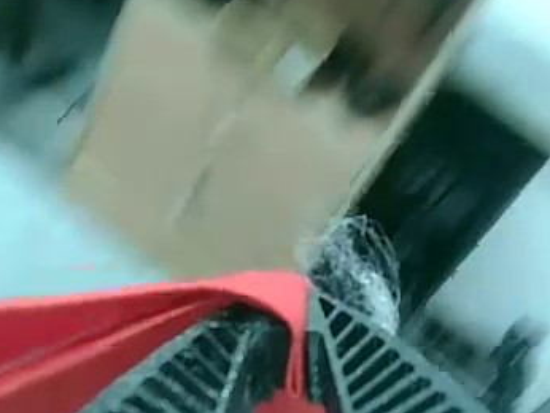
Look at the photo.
Operator: Find the difference in distance from the camera, the point at x=23, y=272 versus the point at x=220, y=375.
Robot: 0.46m.
Operator: how far past the point at x=280, y=137 is the point at x=547, y=254, depth-wise
Robot: 0.30m.
Operator: So how far is the point at x=480, y=140 from the point at x=220, y=375?
Robot: 1.34m.
